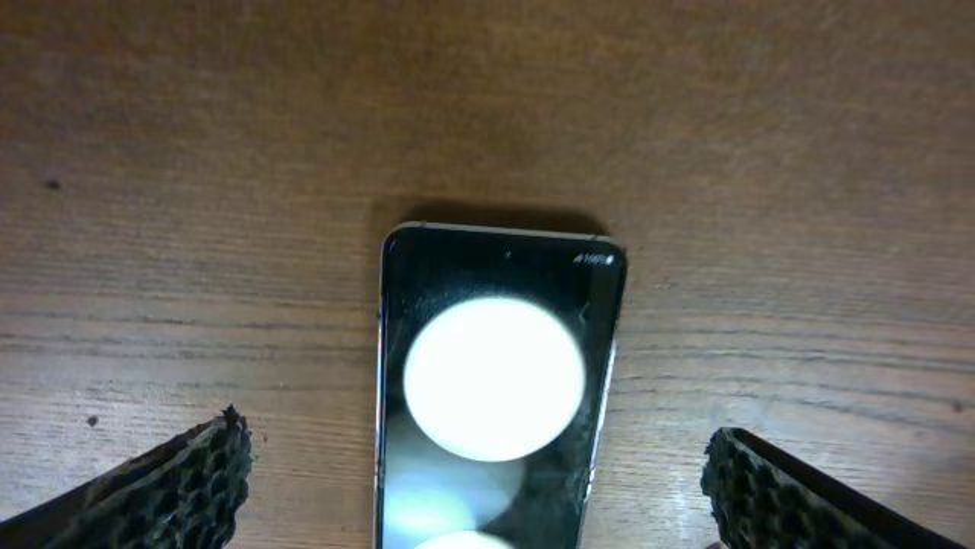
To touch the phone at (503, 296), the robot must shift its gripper 0.2 inches right, 0.1 inches up and 2.3 inches forward.
